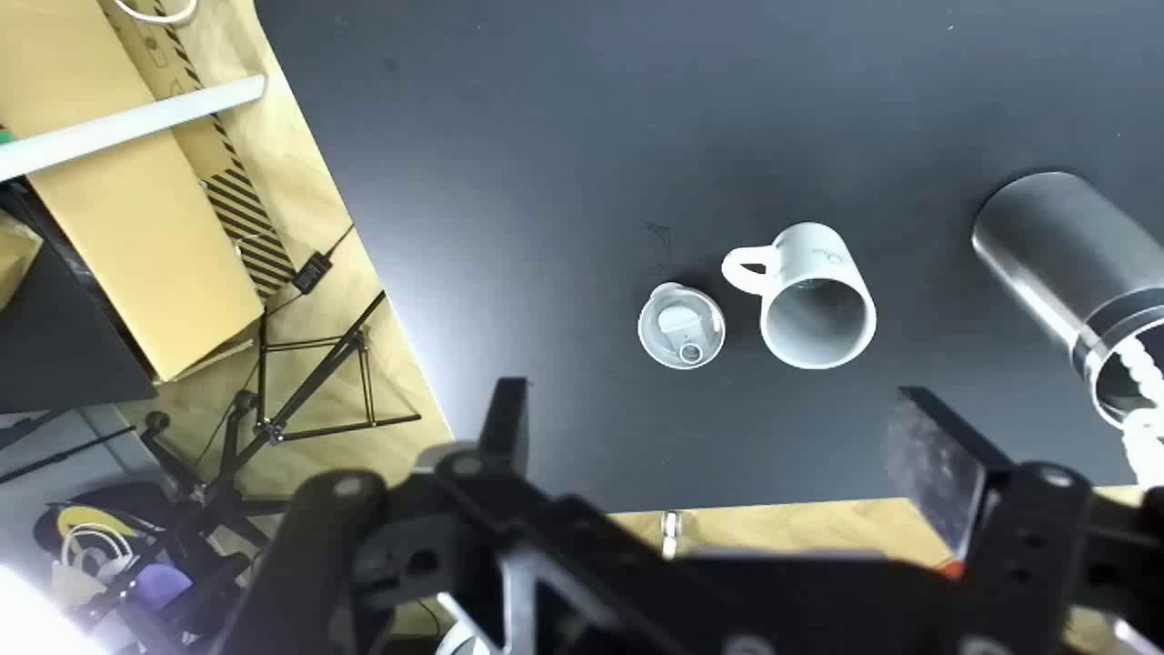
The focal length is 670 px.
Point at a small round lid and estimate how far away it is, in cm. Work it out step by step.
Position in the image: (681, 325)
Edge pixels: (643, 307), (720, 349)
Span in pixels = sqrt((720 - 643)^2 + (349 - 307)^2) = 88 px
Physical span ≈ 9.0 cm
Depth = focal length * physical span / span in pixels = 670 * 9.0 / 88 = 68.5 cm
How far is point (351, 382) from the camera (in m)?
1.74
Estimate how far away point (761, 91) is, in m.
0.56
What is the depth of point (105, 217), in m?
1.21
